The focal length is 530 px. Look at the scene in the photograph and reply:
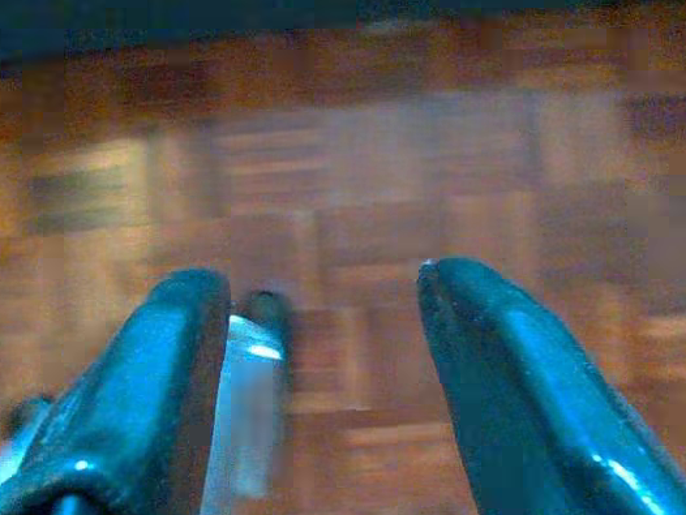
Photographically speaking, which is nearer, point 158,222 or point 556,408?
point 556,408

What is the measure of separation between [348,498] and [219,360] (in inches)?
24.89

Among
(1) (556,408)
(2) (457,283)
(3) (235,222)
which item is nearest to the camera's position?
(1) (556,408)

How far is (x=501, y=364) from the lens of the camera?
0.224 ft

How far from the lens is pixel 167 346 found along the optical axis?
67 mm

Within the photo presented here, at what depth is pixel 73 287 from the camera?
65.0 centimetres

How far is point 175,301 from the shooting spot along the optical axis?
7.7cm

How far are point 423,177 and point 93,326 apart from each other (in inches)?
17.84

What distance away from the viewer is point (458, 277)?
0.089 meters

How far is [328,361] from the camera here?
0.647 m

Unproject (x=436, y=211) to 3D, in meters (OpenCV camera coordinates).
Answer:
(0.114, -0.056, 0.655)

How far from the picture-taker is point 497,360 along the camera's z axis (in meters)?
0.070

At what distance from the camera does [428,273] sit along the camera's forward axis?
0.329ft

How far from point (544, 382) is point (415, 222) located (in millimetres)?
596

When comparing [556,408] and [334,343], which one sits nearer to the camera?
[556,408]

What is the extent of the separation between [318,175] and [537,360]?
0.599 m

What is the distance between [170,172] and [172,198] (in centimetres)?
3.4

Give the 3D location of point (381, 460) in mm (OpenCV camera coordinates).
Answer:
(47, 251, 654)

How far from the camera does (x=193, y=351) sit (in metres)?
0.069

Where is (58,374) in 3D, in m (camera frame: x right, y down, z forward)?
(-0.360, 0.148, 0.644)

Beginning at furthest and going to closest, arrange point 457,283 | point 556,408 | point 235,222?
1. point 235,222
2. point 457,283
3. point 556,408
